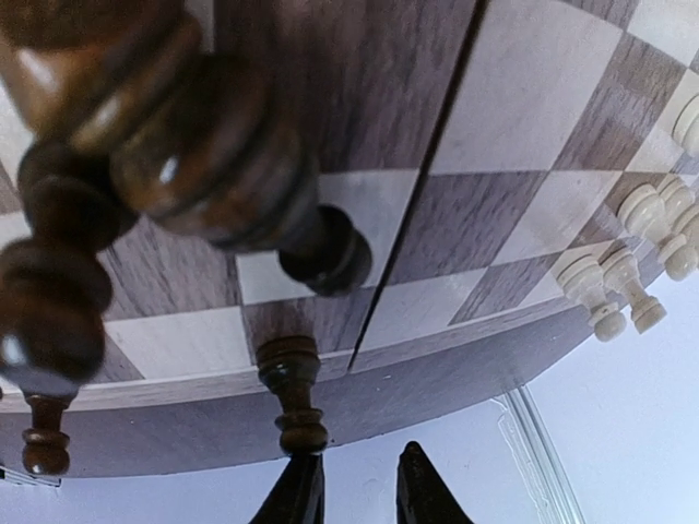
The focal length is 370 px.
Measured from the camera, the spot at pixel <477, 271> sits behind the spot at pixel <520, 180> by 0.9in.
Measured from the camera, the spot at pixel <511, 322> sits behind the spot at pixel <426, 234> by 2.6in.
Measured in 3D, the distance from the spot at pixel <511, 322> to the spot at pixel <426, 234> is 3.4in.
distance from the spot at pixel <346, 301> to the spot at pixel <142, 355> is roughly 1.9in
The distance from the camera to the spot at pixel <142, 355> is 2.9in.
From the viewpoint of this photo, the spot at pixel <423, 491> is 2.6in away.
